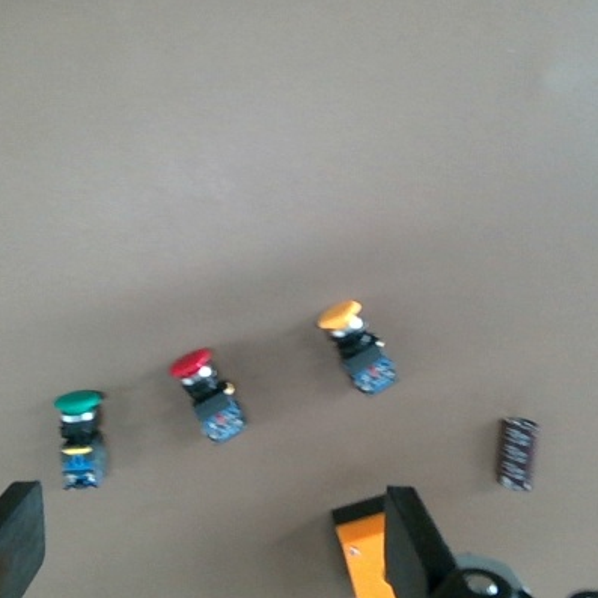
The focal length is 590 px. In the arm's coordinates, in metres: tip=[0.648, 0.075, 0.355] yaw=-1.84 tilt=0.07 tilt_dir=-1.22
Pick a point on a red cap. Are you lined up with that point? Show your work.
Red cap: pixel (189, 365)
Going straight down, the gripper lands at: (220, 325)
Gap right in the picture ≈ -0.028 m
Gap up in the picture ≈ -0.031 m
Picture right, in the arm's axes = (cos(yaw), sin(yaw)) = (cos(-1.84), sin(-1.84)) = (-0.266, -0.964)
Picture up, in the arm's axes = (-sin(yaw), cos(yaw)) = (0.964, -0.266)
Move = gap right × picture right + gap up × picture up = -0.028 × (-0.266, -0.964) + (-0.031) × (0.964, -0.266) = (-0.022, 0.035) m
Target = tip + move = (0.648, 0.075) + (-0.022, 0.035) = (0.626, 0.110) m
Distance to move = √((-0.022)² + 0.035²) = 0.041 m
Lined up (within 0.02 m)? 0.041 ≥ 0.02, so no
